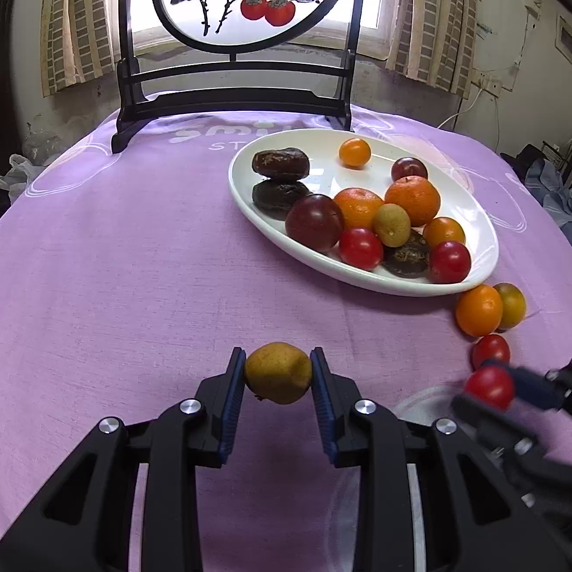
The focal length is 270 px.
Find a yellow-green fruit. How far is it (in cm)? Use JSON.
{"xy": [279, 370], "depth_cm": 10.2}
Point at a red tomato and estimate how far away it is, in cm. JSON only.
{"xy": [359, 247], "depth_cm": 16.2}
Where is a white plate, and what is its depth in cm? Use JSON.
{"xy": [328, 177], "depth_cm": 26.0}
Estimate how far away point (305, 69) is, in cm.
29.6
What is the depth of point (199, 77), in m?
0.74
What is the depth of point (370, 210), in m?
0.18
